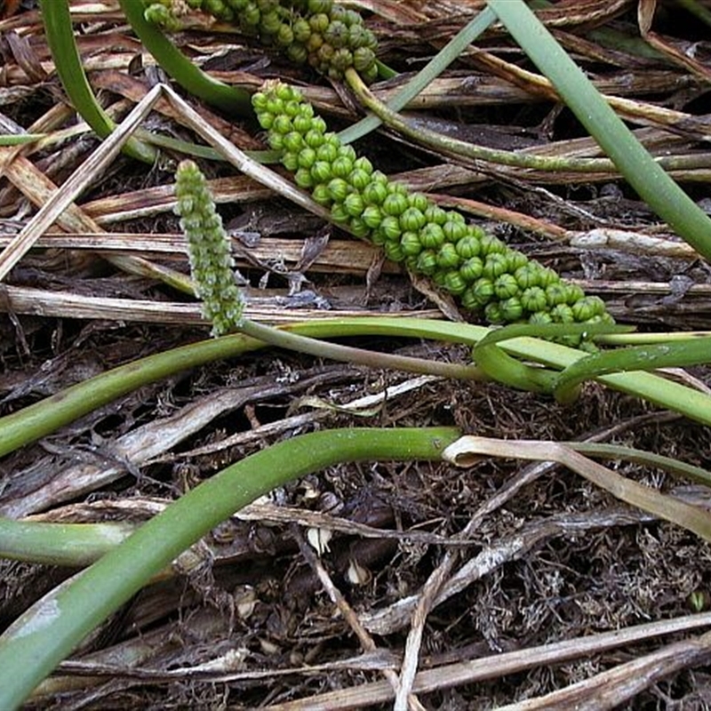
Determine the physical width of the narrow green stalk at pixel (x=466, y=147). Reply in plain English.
Close to 0.2 cm.

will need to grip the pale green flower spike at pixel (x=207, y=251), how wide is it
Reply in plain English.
About 0.5 cm across.

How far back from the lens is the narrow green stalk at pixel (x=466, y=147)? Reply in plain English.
The camera is 21.5 cm from the narrow green stalk at pixel (x=466, y=147).

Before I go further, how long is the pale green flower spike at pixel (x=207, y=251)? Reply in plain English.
Probably 2.0 cm.

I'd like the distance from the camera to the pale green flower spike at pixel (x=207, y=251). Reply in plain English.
Depth: 16.9 cm.

